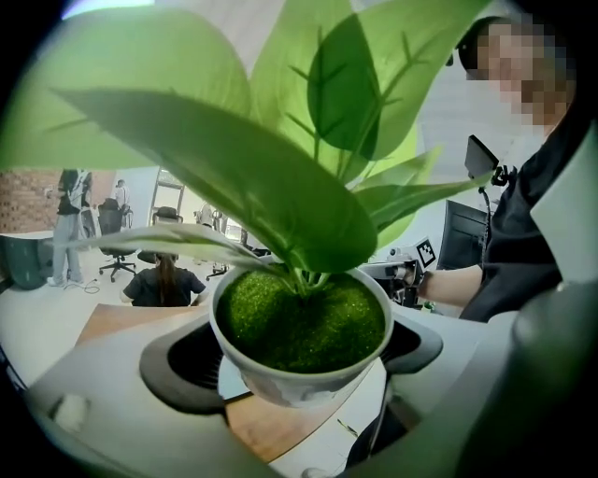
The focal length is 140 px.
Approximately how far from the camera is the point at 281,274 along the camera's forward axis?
0.345 feet

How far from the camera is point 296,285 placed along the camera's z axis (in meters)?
0.104
